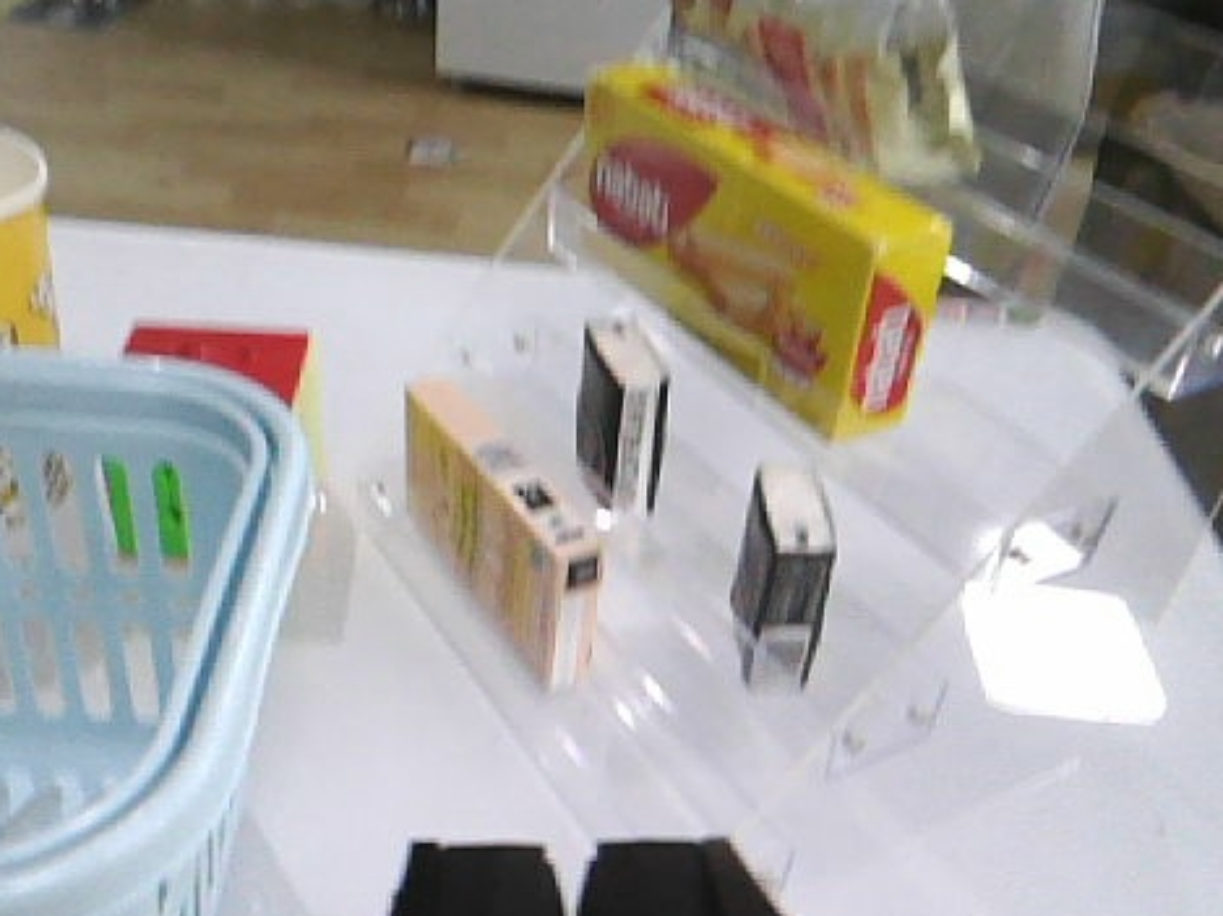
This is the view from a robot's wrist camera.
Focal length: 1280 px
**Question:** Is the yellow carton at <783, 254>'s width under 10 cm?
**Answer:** yes

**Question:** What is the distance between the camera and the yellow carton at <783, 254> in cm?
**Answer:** 49.0 cm

